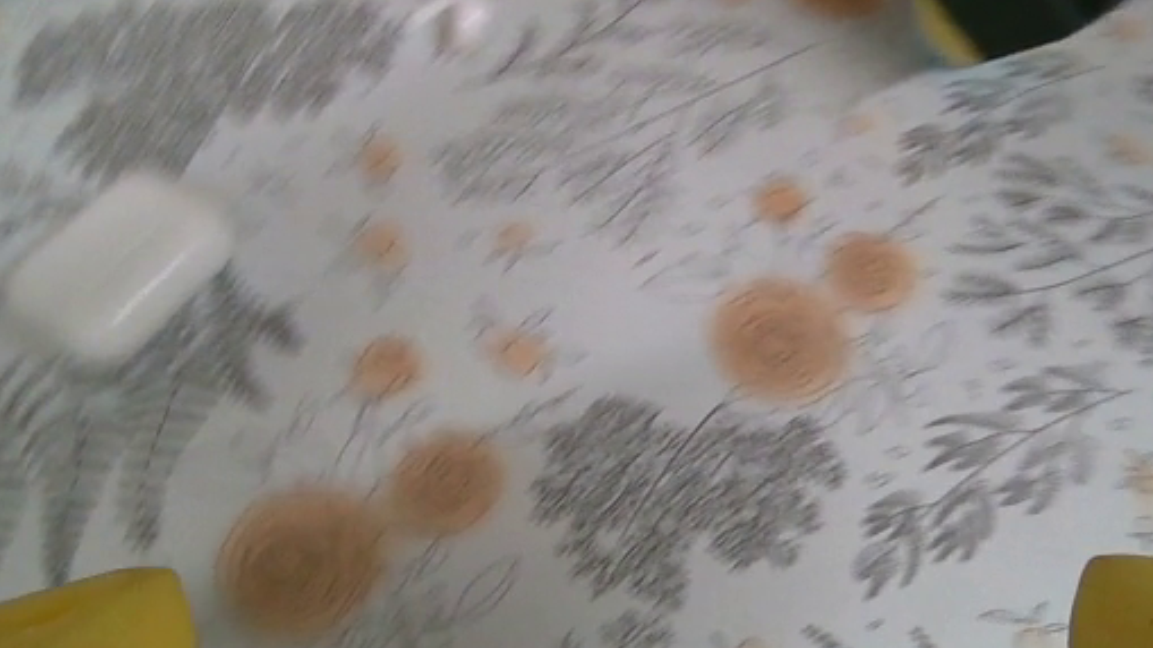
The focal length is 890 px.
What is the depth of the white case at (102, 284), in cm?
24.1
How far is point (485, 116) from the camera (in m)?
0.309
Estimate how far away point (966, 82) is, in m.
0.336
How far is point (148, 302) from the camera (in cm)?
24.4
